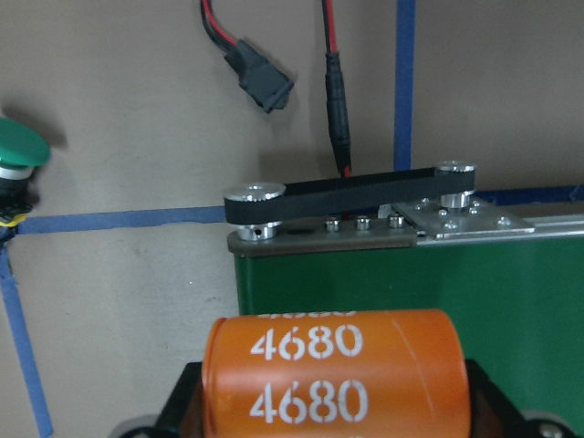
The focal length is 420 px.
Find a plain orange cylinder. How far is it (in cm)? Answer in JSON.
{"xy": [327, 374], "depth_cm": 12.9}
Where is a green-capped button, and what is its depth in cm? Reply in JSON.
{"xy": [23, 148], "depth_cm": 21.1}
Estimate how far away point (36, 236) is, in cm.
24.9
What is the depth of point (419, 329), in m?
0.138
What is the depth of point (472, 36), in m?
0.230
